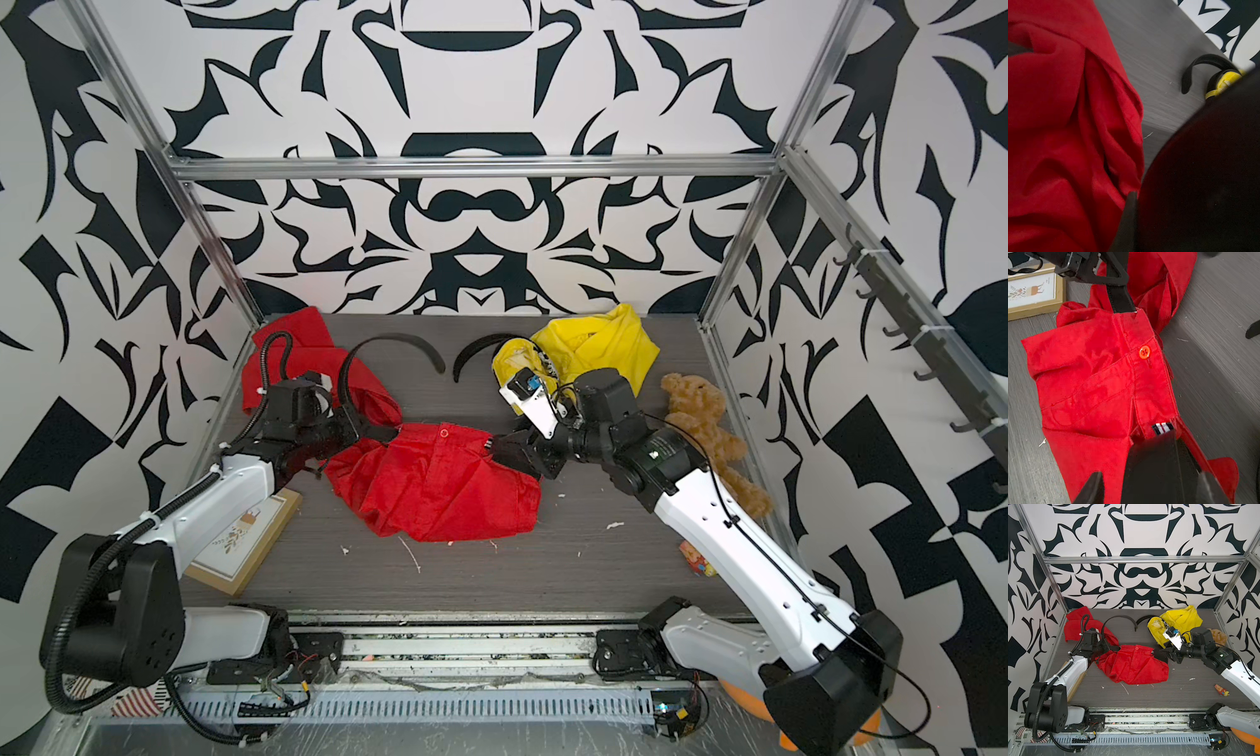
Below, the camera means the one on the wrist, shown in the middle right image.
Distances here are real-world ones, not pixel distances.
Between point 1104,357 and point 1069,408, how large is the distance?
78 mm

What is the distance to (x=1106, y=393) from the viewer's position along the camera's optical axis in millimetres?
277

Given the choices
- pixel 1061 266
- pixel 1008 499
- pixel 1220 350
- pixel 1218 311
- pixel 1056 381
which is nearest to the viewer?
pixel 1061 266

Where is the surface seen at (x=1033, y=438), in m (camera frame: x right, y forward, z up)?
(-0.165, 0.395, -0.091)

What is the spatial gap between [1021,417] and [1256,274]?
576 mm

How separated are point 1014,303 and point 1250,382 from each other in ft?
1.710

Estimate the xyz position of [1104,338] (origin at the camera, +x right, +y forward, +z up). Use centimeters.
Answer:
(-3.8, 29.9, 5.1)

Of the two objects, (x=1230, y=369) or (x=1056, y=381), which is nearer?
(x=1056, y=381)

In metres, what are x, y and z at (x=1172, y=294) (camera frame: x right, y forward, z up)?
(0.077, 0.419, 0.157)

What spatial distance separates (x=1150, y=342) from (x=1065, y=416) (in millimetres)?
147

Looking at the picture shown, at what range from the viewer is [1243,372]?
38.6 centimetres

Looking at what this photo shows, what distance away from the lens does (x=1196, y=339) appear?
1.412ft

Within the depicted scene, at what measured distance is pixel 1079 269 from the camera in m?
0.278

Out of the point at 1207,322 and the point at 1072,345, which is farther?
the point at 1207,322

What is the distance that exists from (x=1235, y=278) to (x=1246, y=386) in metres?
0.265

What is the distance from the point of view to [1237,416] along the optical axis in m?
0.357

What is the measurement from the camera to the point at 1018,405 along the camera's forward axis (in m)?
0.425

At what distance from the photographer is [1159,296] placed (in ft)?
1.397

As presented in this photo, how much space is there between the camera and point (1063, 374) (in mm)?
326

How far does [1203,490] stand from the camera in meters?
0.085

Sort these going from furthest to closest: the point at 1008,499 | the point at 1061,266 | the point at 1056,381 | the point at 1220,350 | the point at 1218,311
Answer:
1. the point at 1218,311
2. the point at 1220,350
3. the point at 1008,499
4. the point at 1056,381
5. the point at 1061,266

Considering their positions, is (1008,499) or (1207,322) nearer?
(1008,499)

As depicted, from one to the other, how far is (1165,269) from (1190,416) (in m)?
0.283
